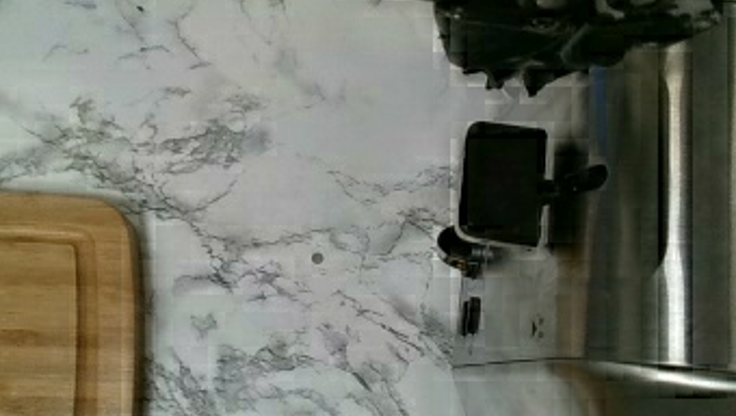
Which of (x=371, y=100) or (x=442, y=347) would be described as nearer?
(x=442, y=347)

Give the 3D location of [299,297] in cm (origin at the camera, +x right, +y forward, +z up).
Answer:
(-3.5, 34.7, -4.6)

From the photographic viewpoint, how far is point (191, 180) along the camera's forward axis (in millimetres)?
359

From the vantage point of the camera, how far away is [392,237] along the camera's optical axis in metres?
0.359

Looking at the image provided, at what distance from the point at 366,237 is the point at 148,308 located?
11.5cm

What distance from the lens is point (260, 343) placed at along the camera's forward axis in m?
0.340

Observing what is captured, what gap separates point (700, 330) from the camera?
6.82 inches

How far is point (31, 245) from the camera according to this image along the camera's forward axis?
32.5 centimetres

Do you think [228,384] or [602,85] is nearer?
[602,85]

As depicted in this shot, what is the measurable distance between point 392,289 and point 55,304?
0.530 ft

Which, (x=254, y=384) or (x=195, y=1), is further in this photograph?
(x=195, y=1)

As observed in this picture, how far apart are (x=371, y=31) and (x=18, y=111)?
195 mm

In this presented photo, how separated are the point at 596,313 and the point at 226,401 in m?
0.207

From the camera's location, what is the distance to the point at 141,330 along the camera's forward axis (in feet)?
1.077

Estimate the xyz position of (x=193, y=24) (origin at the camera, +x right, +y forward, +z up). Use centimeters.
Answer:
(-9.8, 38.1, 10.3)

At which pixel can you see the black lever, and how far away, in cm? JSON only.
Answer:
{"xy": [501, 198], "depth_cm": 20.3}

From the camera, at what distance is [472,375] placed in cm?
28.1

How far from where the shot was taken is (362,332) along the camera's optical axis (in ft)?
1.131
